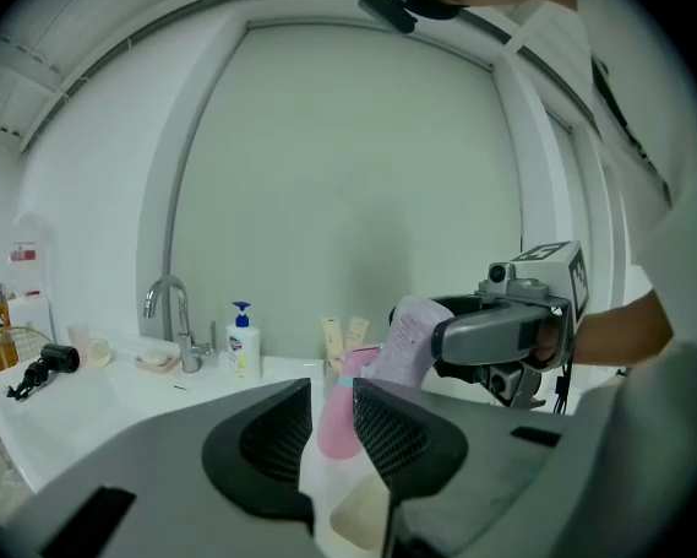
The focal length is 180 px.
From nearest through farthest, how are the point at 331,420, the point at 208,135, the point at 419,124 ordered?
the point at 331,420
the point at 208,135
the point at 419,124

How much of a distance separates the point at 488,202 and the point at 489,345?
36.42 inches

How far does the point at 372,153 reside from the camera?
2.089 ft

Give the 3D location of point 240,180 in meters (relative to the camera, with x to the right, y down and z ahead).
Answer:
(-0.382, -0.361, 0.566)

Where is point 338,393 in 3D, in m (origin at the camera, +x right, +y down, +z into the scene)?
(-0.013, 0.177, 0.258)

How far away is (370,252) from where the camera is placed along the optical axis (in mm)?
639

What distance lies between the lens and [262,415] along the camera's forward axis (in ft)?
0.200

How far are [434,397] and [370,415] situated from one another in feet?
0.111

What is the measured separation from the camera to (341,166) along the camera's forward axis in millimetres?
620

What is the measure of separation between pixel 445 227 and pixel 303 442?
30.75 inches

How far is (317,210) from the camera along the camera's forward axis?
2.001 feet

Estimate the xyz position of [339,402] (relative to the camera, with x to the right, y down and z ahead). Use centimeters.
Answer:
(-1.1, 19.2, 25.3)

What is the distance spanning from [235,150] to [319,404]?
0.889 metres

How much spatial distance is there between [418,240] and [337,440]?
2.120 ft

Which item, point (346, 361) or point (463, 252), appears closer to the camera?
point (346, 361)

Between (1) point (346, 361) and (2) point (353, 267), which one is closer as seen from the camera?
(1) point (346, 361)

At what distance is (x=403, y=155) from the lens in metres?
0.655

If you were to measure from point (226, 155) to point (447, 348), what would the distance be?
2.834ft

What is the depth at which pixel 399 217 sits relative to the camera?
654 mm

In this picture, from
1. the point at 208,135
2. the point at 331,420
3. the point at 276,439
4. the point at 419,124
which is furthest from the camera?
the point at 419,124

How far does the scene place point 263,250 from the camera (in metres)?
0.584

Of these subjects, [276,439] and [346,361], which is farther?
[346,361]

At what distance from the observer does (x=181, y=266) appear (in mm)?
532
